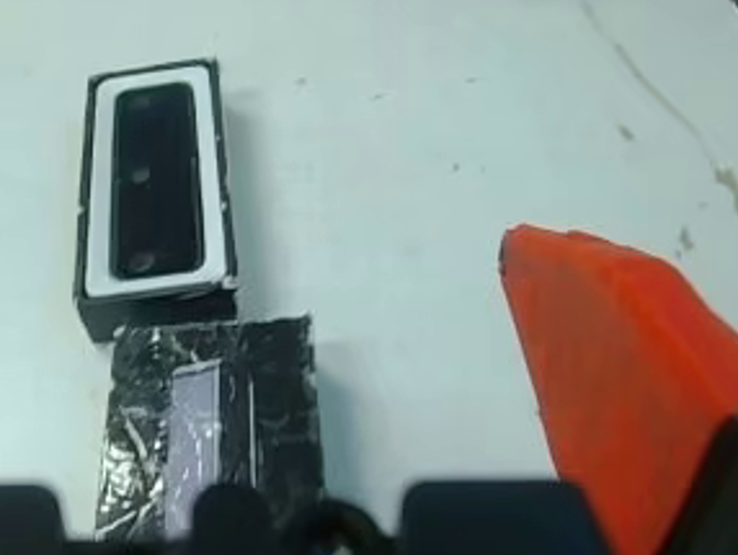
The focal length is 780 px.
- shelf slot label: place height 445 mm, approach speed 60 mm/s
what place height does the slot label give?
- The label gives a place height of 445 mm.
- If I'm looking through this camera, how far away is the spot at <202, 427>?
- Around 184 mm.
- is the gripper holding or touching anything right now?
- I can't see it clearly holding anything, though the dark parts along the bottom edge are blurry.
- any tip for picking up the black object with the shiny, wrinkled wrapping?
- Grip gently by the sides so the wrapping doesn't tear.
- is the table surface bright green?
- No, it's pale.
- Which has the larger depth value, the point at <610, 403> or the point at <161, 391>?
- The point at <161, 391>.
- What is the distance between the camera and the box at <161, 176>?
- Around 246 mm.
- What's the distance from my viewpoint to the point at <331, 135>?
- Around 287 mm.
